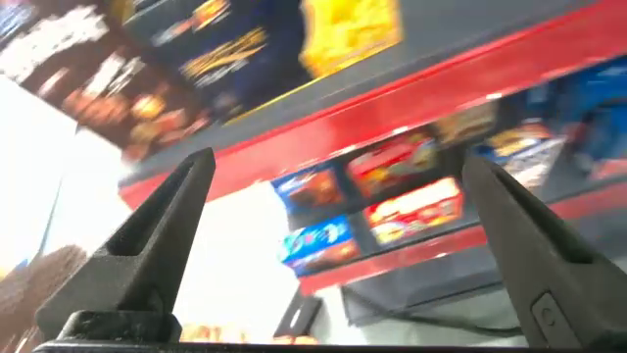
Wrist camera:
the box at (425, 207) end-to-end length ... 14 centimetres
